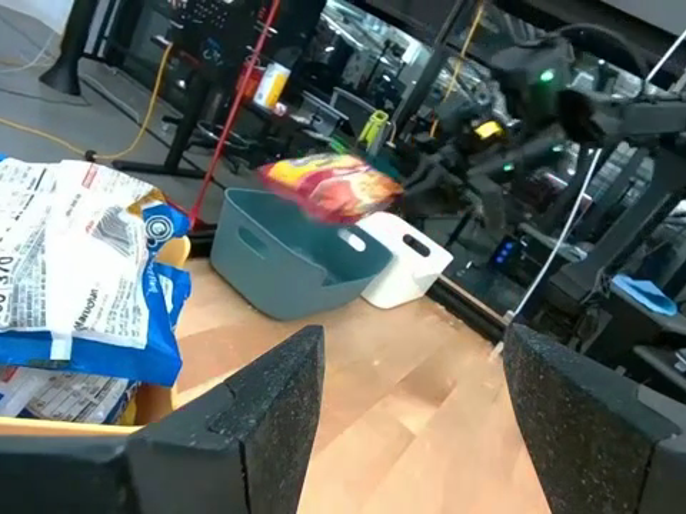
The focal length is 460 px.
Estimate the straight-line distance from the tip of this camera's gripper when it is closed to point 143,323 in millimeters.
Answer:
145

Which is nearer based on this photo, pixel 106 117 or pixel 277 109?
pixel 277 109

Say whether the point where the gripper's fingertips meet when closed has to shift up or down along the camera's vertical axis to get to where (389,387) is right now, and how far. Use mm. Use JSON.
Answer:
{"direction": "down", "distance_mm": 112}

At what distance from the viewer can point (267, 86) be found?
228.2cm

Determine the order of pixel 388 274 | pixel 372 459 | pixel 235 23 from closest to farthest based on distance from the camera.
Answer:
pixel 372 459, pixel 388 274, pixel 235 23

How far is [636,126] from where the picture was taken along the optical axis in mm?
515

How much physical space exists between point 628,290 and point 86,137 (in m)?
2.751

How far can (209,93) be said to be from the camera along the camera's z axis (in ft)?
8.808

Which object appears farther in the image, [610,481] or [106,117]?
[106,117]

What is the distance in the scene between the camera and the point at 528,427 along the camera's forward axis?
0.089 meters

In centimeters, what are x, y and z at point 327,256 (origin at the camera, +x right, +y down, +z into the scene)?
(-1.9, -0.1, 64.3)

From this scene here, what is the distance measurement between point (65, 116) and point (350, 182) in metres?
2.921

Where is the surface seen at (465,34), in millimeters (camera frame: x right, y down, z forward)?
(847, -1532, 3141)

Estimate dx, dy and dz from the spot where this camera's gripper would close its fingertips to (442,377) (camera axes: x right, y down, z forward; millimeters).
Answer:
(102, 123, 431)

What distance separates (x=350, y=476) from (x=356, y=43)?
3.531 meters

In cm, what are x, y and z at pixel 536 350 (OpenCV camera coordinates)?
(3.8, 1.8, 8.7)

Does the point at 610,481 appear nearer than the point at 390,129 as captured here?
Yes

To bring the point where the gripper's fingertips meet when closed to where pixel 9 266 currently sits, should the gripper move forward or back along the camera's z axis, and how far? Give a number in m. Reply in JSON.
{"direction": "forward", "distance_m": 0.077}

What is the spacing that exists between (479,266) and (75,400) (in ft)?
10.466

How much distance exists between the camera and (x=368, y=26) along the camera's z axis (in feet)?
11.069

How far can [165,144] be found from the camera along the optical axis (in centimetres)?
314.6

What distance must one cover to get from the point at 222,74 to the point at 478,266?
2.035 metres

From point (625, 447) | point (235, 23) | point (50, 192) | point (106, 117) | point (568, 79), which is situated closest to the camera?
point (625, 447)

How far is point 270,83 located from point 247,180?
1091mm

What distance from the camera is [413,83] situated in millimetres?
3303

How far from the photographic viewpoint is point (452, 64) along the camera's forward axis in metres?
3.218

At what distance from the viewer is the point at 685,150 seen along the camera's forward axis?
0.605 meters
